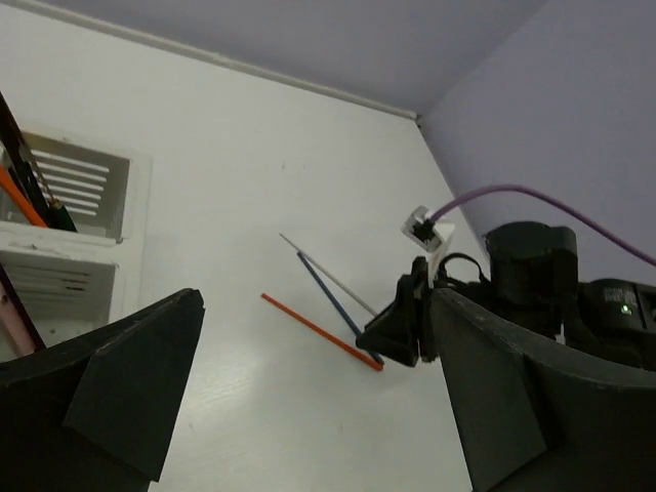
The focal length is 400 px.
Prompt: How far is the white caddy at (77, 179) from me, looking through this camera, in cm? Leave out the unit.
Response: 30.4

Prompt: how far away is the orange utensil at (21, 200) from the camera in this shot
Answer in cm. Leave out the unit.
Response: 26.3

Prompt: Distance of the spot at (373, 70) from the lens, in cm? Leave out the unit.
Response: 81.6

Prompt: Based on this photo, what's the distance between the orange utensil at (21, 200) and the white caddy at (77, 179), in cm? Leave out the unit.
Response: 4.8

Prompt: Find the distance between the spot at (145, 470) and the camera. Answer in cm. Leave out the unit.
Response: 10.4

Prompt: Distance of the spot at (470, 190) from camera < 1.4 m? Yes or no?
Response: Yes

